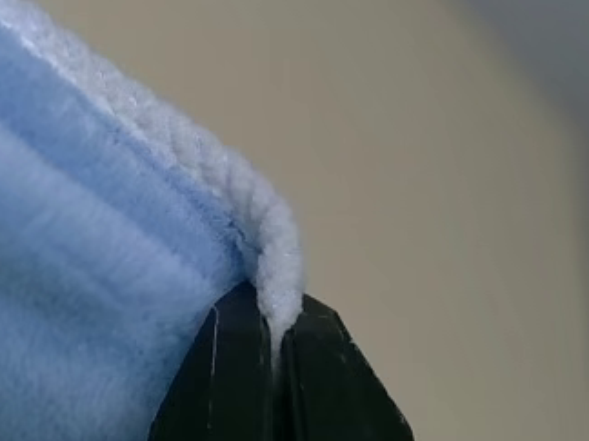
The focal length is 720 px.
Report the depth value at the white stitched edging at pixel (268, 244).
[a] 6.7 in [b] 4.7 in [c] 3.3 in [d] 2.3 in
b
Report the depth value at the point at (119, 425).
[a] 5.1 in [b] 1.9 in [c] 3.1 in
a
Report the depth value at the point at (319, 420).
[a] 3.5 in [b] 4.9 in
a
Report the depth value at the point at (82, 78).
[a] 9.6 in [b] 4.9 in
b
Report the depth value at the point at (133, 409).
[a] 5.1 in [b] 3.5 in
a
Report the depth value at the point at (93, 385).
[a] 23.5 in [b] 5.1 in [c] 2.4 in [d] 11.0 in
b
